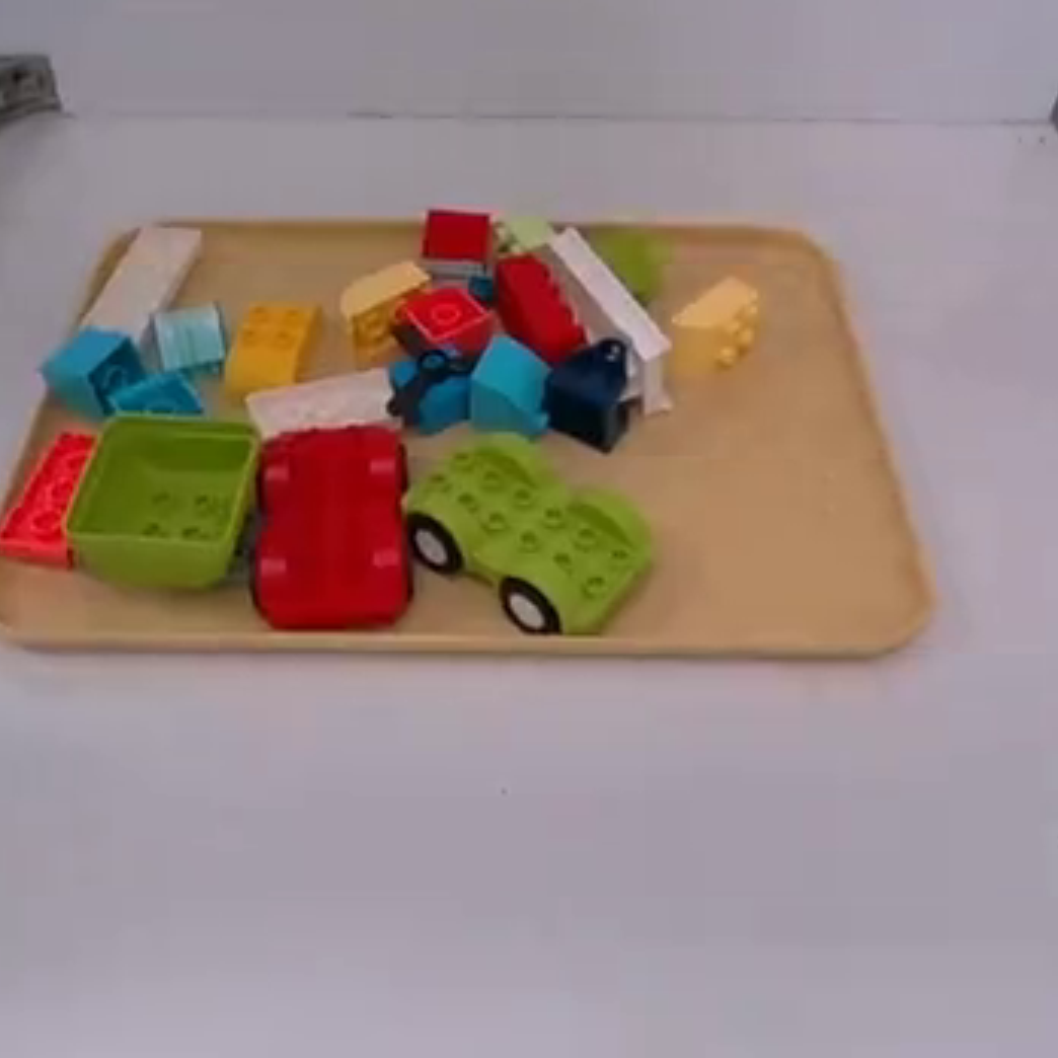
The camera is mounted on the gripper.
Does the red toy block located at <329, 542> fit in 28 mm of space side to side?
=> No.
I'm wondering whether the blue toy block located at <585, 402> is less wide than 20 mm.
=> No.
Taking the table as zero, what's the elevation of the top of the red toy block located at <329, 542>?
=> It reaches 31 mm.
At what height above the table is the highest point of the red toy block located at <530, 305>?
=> It reaches 39 mm.
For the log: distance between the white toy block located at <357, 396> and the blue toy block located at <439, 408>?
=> That's roughly 37 mm.
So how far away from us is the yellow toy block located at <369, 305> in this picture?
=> Around 560 mm.
